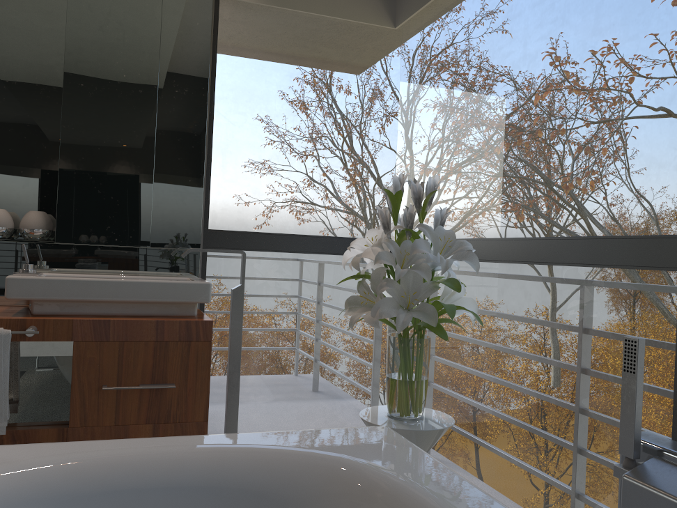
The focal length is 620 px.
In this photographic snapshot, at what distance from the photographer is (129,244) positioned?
276cm

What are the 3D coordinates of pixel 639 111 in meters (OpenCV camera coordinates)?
(1.72, -0.81, 3.54)

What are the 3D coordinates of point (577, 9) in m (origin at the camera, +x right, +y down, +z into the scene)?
(1.52, -1.56, 3.94)

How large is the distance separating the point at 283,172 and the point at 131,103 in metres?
2.86

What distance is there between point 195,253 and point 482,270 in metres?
2.33

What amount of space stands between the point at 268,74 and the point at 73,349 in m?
3.95

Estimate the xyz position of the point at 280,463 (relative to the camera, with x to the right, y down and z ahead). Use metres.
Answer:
(-0.14, 0.50, 1.48)

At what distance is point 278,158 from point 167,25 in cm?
276

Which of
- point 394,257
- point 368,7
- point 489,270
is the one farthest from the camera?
point 489,270

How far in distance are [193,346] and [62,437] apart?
0.56 m

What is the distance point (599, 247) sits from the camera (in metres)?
1.84

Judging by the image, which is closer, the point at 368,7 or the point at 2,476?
the point at 2,476

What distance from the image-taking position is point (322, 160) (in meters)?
5.87

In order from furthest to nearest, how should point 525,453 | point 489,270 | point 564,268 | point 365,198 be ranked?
point 525,453, point 365,198, point 489,270, point 564,268

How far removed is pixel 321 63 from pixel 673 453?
8654 mm

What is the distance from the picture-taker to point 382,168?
6041 mm

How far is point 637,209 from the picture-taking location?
3.40 m

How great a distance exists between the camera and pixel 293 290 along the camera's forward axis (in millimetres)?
5496

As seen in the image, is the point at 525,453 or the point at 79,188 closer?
the point at 79,188

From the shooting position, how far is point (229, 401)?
2657mm

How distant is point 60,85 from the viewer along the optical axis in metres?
2.87

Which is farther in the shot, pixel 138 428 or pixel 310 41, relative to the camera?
pixel 310 41

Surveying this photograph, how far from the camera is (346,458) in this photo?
4.86 feet
